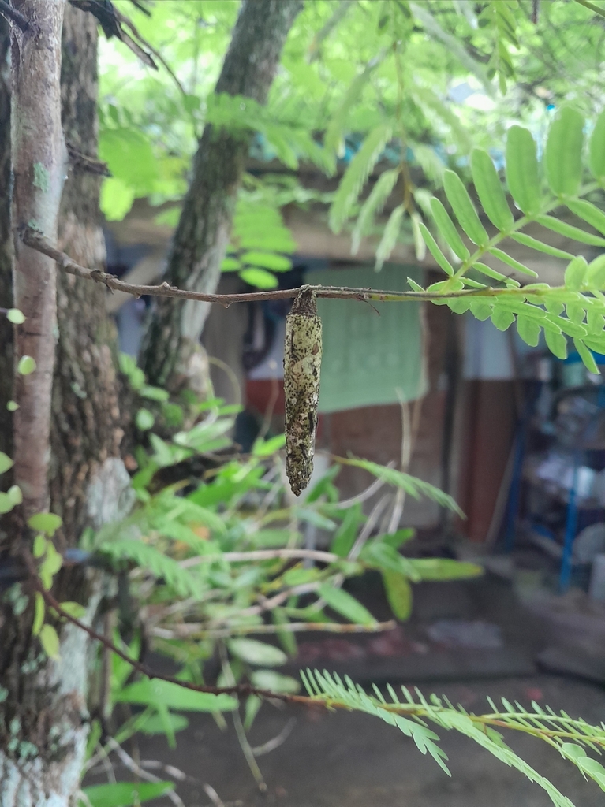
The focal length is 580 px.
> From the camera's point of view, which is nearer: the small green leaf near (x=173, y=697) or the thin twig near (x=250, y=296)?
The thin twig
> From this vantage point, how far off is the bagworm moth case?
15.6cm
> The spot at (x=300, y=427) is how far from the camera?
16.3cm
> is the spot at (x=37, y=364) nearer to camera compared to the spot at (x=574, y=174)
No
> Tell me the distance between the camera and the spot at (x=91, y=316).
25.6cm
